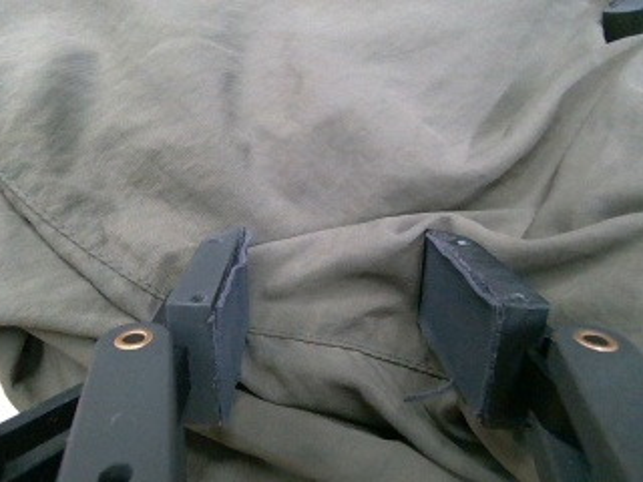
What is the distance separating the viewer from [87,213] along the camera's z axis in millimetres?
100

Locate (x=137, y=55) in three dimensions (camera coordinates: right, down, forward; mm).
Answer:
(-53, -54, 123)

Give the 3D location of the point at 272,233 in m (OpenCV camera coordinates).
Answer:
(-0.011, -0.002, 0.100)

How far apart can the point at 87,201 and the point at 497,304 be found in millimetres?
91

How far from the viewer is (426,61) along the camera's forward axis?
131 mm

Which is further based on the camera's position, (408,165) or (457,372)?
(408,165)

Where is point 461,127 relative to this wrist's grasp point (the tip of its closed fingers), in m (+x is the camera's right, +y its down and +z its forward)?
(0.034, -0.038, 0.005)

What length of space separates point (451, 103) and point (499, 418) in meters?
0.085

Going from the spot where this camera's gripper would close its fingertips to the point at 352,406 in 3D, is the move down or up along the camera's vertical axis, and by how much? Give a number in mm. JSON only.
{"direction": "down", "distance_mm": 27}

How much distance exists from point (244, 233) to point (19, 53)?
90 millimetres

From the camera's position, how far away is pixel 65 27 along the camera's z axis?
137 mm

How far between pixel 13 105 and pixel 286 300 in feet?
0.289

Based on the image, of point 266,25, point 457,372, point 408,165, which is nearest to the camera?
point 457,372

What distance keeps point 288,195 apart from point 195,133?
0.093 ft

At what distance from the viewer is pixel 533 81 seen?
0.126 meters

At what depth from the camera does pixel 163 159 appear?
10.3 centimetres

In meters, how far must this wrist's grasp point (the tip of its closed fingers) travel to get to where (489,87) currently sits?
0.069

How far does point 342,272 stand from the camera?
0.096 metres

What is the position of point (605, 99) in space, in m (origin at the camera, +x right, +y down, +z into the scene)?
(0.068, -0.034, 0.108)

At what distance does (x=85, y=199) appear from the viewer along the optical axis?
10.1 cm

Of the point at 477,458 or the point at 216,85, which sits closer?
the point at 477,458

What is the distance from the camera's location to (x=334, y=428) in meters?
0.091

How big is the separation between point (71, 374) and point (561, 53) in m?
0.154

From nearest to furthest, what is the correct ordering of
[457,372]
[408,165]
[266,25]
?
1. [457,372]
2. [408,165]
3. [266,25]

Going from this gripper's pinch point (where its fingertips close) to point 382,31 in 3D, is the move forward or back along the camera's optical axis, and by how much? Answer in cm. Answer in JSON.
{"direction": "forward", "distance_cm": 2.4}

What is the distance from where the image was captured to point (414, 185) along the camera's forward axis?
0.104 meters
